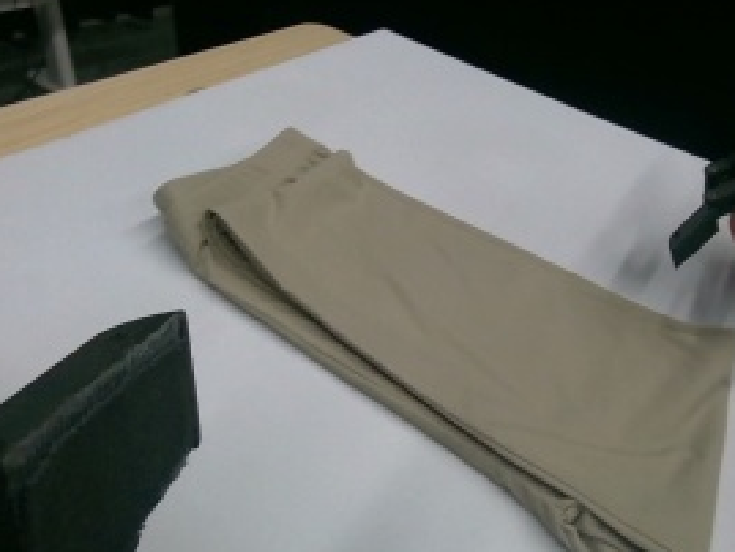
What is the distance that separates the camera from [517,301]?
36.1 cm

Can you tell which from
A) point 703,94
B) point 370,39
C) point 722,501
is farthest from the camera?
point 703,94

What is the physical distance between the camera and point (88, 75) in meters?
1.95

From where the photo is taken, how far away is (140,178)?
0.42 meters

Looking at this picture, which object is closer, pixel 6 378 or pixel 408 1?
pixel 6 378

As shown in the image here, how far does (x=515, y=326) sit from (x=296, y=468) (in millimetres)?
152

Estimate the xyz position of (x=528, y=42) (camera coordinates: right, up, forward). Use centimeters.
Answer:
(29.8, 43.0, 107.5)

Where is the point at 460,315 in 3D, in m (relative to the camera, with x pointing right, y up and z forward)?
(0.055, -0.023, 0.345)

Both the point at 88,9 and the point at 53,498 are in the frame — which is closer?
the point at 53,498

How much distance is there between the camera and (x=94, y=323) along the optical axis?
12.44 inches

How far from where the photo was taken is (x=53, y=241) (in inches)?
14.10

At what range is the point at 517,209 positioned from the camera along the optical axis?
448mm

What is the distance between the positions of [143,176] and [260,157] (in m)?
0.08

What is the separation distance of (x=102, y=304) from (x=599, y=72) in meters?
0.92

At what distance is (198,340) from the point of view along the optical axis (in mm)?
315

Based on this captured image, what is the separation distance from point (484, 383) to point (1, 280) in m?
0.26

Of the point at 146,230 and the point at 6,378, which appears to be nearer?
the point at 6,378

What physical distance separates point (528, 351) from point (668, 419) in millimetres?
83

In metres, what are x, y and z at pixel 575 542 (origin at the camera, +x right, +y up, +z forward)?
(0.089, -0.115, 0.243)

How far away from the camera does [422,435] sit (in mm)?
285

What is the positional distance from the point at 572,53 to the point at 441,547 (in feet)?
3.20

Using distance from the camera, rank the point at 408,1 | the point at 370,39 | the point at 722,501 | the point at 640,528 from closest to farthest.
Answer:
1. the point at 640,528
2. the point at 722,501
3. the point at 370,39
4. the point at 408,1

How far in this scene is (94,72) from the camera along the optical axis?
1.97 metres
